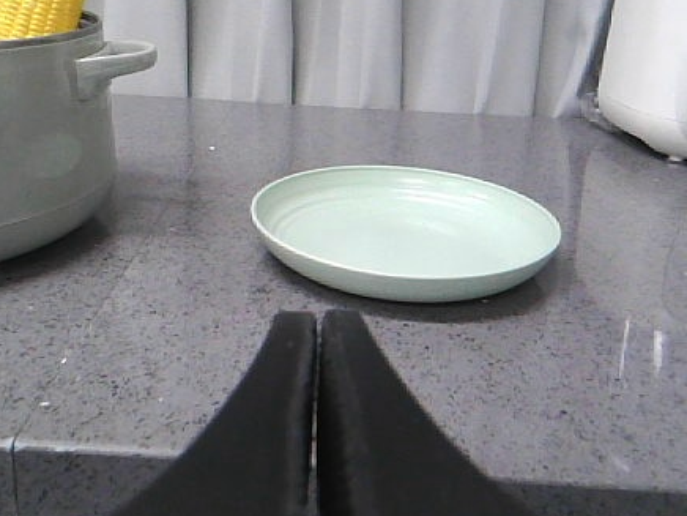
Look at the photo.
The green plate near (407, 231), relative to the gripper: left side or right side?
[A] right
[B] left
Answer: A
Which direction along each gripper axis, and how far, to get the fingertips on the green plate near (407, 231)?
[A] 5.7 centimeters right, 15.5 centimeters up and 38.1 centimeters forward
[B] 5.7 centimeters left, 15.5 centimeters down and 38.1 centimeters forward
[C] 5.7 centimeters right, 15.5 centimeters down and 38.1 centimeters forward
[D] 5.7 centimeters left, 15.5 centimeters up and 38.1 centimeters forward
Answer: C
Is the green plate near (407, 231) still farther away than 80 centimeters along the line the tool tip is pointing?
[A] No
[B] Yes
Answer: A
